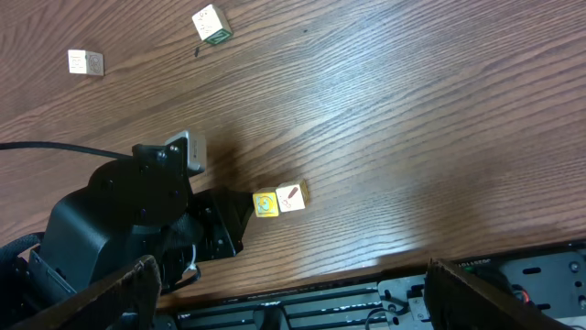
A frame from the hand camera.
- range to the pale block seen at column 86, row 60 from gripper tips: 0.447 m
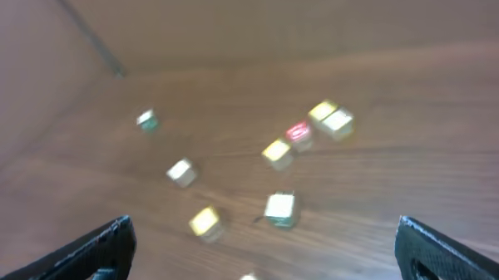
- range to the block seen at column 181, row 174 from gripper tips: 0.384 m
